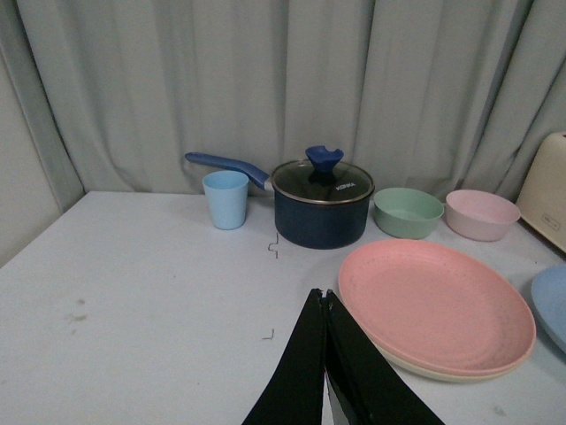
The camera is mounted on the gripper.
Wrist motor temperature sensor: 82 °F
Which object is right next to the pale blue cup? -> The dark blue pot with a lid is next to the pale blue cup.
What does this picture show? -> It shows a tabletop with some dishes and cookware on it, with a dark gripper reaching in from the bottom edge.
Tell me the distance from the camera to point <537, 300>. Tell me briefly. -> Point <537, 300> has a depth from the camera of 0.446m.
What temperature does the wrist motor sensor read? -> 82 °F
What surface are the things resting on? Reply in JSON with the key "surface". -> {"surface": "white tabletop"}
